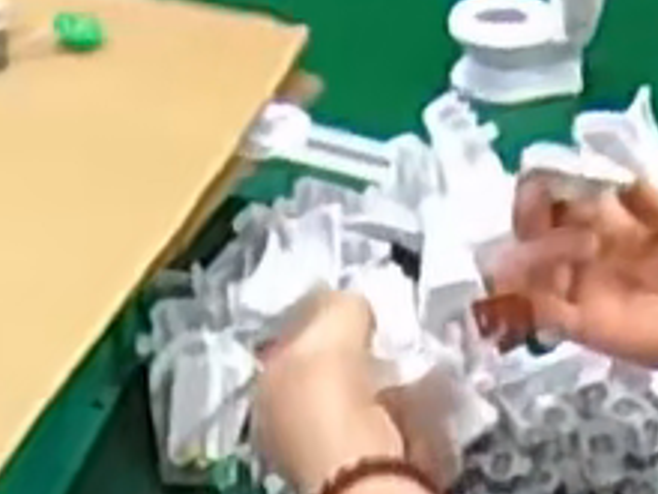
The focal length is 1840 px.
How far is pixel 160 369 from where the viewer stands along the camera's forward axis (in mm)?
950

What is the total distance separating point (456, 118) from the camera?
1094mm

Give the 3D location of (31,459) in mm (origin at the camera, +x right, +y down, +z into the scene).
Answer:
(-144, 104, 918)

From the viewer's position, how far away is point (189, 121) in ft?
3.56

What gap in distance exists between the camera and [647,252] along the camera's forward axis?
876 mm

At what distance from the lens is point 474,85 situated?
1.23 m

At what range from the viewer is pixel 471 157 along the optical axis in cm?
108.3

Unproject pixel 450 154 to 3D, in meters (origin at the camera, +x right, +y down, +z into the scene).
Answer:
(0.072, -0.055, 1.084)

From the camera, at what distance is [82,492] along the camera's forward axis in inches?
36.29

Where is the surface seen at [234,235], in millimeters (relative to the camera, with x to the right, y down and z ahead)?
(-52, -7, 1030)

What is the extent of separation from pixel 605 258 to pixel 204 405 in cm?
21.5

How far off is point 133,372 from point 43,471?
3.10 inches

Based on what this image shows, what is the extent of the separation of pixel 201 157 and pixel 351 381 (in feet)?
1.04

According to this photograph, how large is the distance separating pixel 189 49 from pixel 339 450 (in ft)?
1.27

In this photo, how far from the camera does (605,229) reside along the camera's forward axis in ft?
2.89

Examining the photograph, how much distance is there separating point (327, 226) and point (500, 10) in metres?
0.27

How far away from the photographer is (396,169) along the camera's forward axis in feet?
3.65
